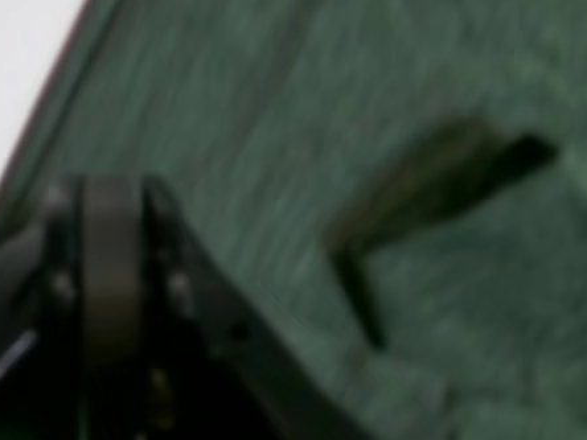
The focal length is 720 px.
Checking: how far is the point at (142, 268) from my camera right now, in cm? 9.9
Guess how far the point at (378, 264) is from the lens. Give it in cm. 19.9
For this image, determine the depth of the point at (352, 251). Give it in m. 0.195
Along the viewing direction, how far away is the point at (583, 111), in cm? 22.0
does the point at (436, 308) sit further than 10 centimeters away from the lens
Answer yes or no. yes
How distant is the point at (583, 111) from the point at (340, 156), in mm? 71
